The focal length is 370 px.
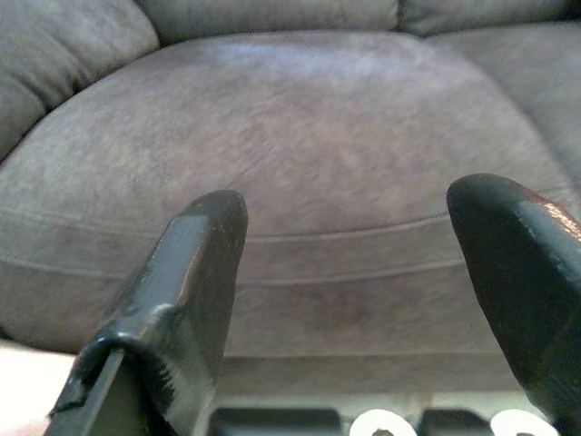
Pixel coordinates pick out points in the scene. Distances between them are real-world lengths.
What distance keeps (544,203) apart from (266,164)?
0.761 ft

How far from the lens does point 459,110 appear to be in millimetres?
332

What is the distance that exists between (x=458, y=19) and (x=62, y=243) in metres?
0.715

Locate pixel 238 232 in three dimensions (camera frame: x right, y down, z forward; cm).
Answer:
(-1.2, 0.5, 8.6)

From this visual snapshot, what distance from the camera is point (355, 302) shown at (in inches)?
12.23

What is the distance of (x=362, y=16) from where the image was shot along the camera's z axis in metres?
0.654

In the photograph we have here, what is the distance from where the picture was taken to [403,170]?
0.945 feet

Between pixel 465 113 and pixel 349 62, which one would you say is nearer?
pixel 465 113

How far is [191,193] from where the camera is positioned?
28.0 cm

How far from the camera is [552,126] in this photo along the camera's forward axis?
338 millimetres

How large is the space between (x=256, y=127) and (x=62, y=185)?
160mm

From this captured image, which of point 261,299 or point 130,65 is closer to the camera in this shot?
point 261,299

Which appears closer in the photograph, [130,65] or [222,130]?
[222,130]

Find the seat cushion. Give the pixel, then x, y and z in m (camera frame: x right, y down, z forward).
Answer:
(300, 153), at (0.008, -0.044, 0.292)

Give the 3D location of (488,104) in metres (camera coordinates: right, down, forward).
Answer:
(0.188, -0.099, 0.347)

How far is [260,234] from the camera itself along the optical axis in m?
0.282

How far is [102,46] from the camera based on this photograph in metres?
0.470

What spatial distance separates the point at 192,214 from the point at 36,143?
1.034 feet
